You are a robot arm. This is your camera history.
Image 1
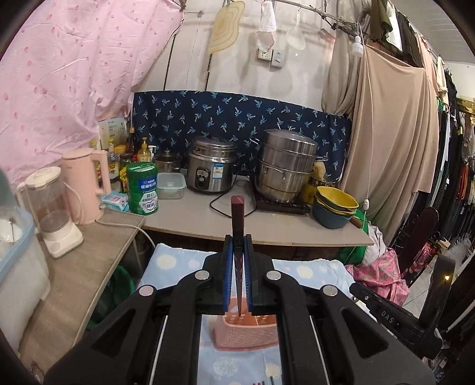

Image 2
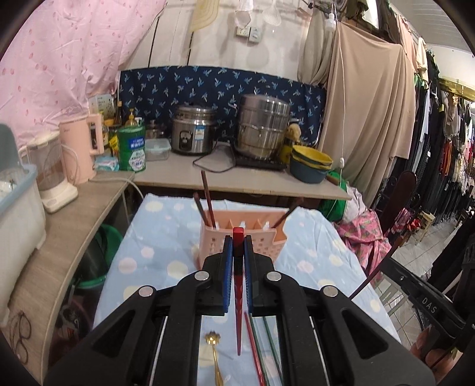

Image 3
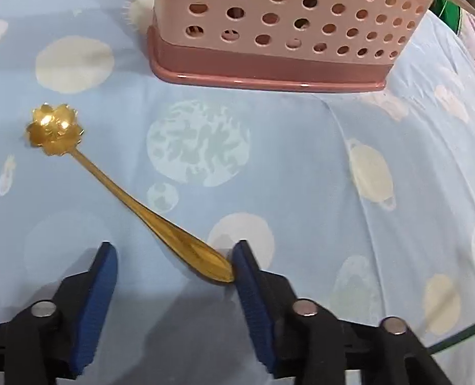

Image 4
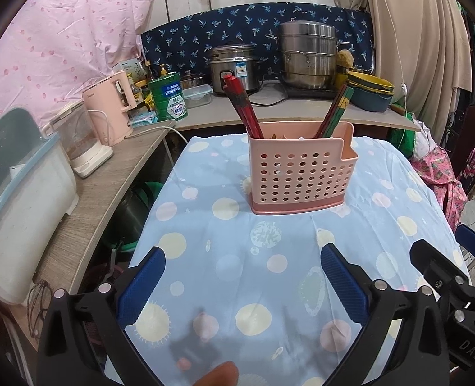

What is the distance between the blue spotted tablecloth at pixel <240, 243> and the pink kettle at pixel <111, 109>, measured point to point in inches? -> 23.9
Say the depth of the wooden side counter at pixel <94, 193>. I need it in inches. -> 14.7
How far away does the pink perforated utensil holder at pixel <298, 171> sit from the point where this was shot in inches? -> 10.7
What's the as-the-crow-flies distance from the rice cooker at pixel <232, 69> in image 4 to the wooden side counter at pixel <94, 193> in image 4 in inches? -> 29.4
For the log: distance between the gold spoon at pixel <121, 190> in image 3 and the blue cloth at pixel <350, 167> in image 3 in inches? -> 4.8
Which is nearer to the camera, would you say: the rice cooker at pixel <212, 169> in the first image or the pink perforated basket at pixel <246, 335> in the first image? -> pink perforated basket
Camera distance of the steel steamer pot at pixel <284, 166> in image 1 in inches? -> 30.1
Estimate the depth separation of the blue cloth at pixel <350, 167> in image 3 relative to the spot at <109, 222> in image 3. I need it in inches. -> 1.8
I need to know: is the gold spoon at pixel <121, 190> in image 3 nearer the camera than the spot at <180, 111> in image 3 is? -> yes
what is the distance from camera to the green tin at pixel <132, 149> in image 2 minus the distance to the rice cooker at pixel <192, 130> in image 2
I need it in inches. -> -9.5
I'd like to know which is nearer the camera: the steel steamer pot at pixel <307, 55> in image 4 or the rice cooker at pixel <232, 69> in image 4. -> steel steamer pot
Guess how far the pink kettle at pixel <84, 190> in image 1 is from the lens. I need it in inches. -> 17.2
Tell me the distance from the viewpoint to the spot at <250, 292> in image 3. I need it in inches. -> 3.9
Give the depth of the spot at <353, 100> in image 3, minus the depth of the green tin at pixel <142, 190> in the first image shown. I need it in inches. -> -15.8
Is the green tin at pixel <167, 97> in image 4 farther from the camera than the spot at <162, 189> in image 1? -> no
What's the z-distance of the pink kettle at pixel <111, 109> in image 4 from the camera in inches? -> 19.9
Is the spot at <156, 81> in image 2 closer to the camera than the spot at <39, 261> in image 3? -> no
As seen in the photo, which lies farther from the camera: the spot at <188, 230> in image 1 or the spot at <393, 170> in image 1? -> spot at <393, 170> in image 1
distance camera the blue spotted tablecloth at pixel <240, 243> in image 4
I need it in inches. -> 11.7
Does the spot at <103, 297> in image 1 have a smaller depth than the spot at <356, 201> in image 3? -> no
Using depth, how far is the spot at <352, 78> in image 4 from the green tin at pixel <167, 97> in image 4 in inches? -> 29.9
